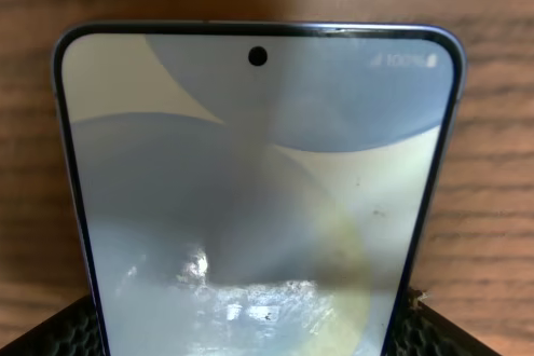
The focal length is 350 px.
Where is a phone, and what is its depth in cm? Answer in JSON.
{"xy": [255, 131], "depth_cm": 6.7}
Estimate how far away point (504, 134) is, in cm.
7.7
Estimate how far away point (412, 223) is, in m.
0.08
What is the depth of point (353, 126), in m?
0.07
